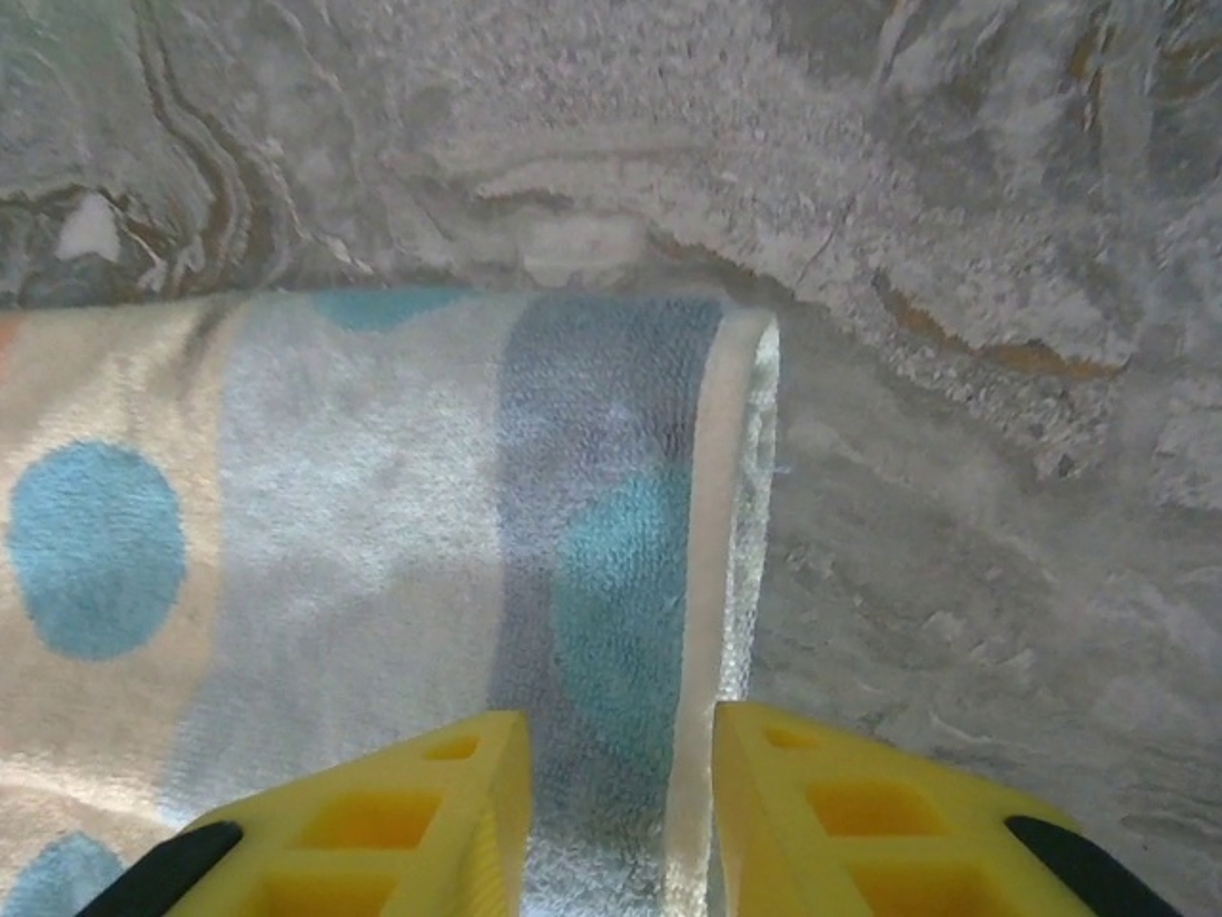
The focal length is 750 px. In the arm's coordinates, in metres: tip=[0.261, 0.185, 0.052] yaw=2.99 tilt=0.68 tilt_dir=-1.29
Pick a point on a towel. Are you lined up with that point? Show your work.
Towel: pixel (316, 526)
Going straight down, the gripper lands at: (665, 714)
Gap right in the picture: about -0.066 m
Gap up in the picture: about 0.031 m
Picture right, in the arm's axes = (cos(yaw), sin(yaw)) = (cos(2.99), sin(2.99)) = (-0.989, 0.151)
Picture up, in the arm's axes = (-sin(yaw), cos(yaw)) = (-0.151, -0.989)
Move = gap right * picture right + gap up * picture up = -0.066 * (-0.989, 0.151) + 0.031 * (-0.151, -0.989) = (0.061, -0.041) m
Goal = tip + move = (0.261, 0.185) + (0.061, -0.041) = (0.322, 0.144) m
Distance to move = sqrt(0.061^2 + (-0.041)^2) = 0.073 m
Lined up (within 0.02 m)? 0.073 >= 0.02, so no
